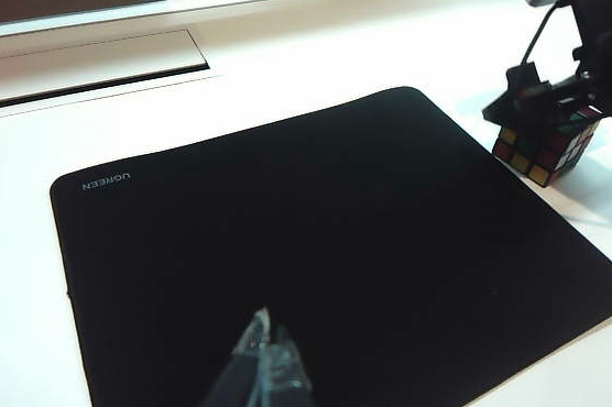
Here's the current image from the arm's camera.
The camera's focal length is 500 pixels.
Left or right: which way must the jaws travel to line up with the cube at (547, 146)?
Right.

how far forward must the claw go to be level with the cube at (547, 146)
I need it in centimeters.
30.3 cm.

